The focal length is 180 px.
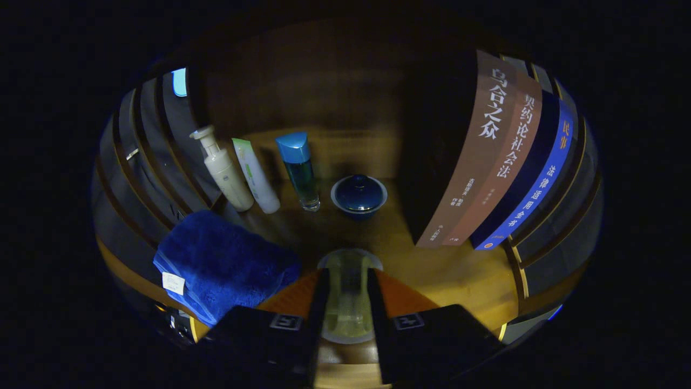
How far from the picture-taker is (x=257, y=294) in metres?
0.13

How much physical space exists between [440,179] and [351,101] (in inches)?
6.88

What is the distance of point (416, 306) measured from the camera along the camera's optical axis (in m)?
0.07

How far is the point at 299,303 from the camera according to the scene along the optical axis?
81 millimetres

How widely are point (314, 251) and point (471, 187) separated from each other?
20.4 cm

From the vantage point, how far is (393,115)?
9.00 inches

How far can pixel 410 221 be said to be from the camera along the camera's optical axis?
25.3 cm

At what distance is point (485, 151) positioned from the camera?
0.10 meters

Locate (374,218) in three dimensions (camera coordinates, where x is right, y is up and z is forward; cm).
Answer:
(3.7, -2.9, 26.0)

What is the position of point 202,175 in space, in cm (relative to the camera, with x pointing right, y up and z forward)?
(-27.8, 5.7, 24.5)

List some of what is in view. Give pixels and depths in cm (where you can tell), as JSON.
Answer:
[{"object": "dark blue lidded bowl", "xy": [359, 195], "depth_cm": 22.4}, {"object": "clear glass jar", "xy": [349, 294]}, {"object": "white-and-green tube", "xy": [254, 175], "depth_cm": 21.5}, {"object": "blue-capped bottle", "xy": [298, 170], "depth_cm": 21.2}, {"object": "white pump bottle", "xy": [221, 168], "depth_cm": 21.0}, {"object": "folded blue towel", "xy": [221, 265], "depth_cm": 14.2}]

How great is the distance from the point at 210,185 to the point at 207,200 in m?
0.04

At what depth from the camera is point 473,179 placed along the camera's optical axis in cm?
12.5

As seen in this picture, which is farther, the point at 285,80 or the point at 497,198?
the point at 285,80

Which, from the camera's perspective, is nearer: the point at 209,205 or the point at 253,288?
the point at 253,288

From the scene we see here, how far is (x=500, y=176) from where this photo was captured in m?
0.12

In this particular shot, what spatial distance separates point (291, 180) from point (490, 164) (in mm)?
231

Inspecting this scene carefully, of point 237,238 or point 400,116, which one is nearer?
point 237,238
